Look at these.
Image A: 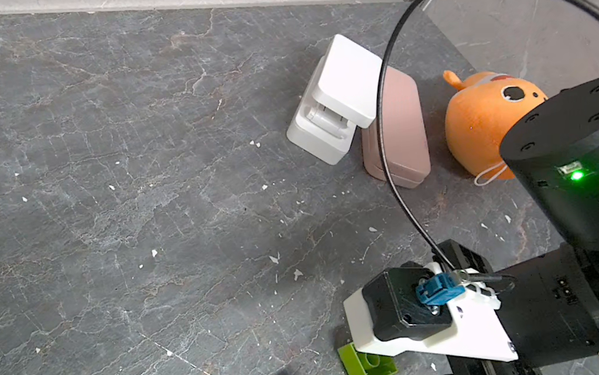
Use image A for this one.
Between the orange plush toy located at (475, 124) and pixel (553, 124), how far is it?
11.6 in

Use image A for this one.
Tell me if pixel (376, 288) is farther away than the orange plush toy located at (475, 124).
No

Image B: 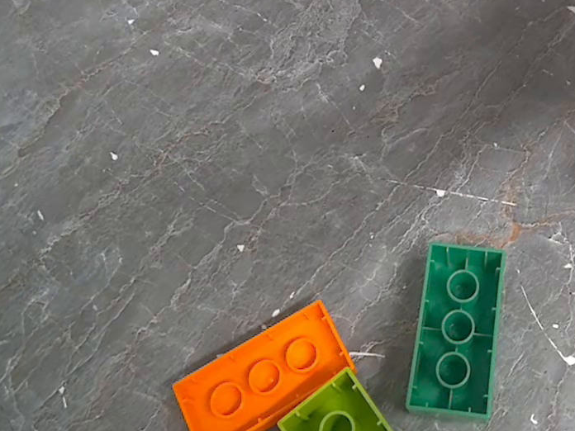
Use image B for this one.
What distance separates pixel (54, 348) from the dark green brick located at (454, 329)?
6.6 in

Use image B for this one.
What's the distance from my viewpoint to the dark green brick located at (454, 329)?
8.3 in

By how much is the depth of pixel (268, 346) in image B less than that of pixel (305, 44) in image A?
13.4 in

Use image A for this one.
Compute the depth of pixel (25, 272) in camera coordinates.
9.7 in

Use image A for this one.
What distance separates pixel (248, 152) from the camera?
16.5 in

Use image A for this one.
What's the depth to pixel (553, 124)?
9.2 in

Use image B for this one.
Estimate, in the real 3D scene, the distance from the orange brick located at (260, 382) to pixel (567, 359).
5.0 in

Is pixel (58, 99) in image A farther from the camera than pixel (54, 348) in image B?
Yes

